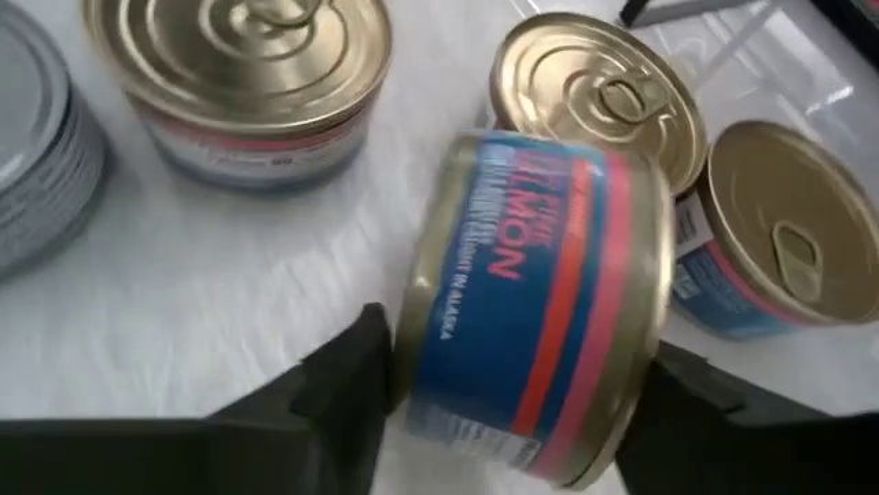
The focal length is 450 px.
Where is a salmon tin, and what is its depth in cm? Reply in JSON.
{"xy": [529, 296], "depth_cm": 8.2}
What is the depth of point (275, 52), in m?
0.14
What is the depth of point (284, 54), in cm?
13.6
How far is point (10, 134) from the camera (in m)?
0.11
